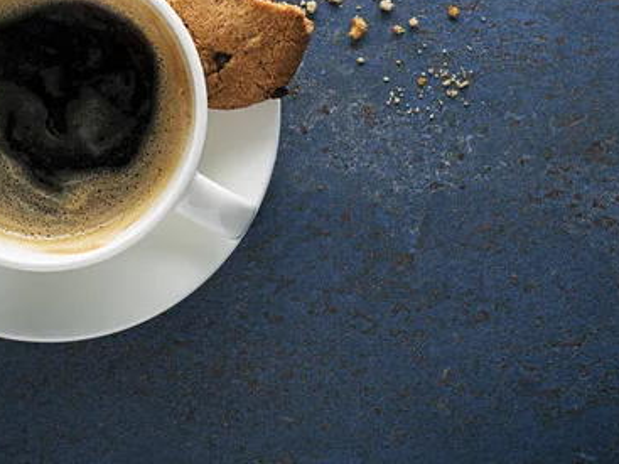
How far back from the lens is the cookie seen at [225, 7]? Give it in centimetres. 48.3 cm
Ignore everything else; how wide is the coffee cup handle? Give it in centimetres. 1.3 cm
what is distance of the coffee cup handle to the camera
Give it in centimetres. 45.9 cm
